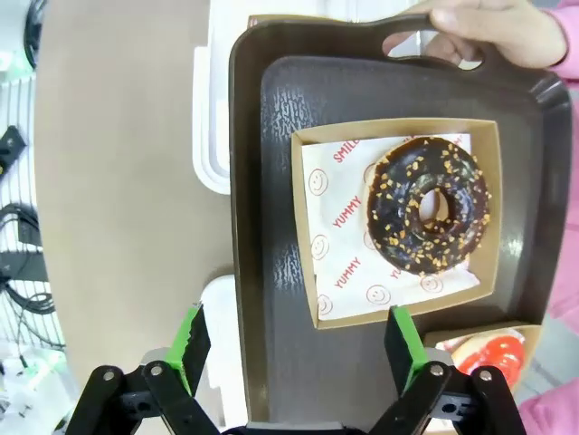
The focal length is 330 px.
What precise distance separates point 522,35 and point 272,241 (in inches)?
9.10

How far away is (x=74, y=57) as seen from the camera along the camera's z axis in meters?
0.339

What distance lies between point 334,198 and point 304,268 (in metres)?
0.049

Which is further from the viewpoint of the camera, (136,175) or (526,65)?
(136,175)

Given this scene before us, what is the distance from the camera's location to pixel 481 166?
20.6cm

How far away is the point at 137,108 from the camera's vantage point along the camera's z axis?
14.64 inches

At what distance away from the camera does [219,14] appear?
345 millimetres

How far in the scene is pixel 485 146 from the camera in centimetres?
19.7

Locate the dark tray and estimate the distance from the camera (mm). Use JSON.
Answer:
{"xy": [272, 227], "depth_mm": 230}

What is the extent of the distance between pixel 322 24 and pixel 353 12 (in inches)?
10.20

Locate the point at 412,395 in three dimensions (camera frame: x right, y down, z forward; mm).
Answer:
(34, 47, 78)

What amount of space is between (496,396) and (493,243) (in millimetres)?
173

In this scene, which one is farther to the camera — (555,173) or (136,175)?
(136,175)

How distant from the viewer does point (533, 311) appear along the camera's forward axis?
0.832 feet

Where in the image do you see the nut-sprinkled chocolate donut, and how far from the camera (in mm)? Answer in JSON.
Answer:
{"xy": [427, 205], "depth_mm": 209}

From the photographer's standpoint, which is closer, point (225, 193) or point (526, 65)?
point (526, 65)

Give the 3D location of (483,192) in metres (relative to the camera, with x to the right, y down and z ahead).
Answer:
(0.129, -0.021, 0.192)

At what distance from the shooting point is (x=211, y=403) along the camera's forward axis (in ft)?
1.588

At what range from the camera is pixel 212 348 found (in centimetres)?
43.4
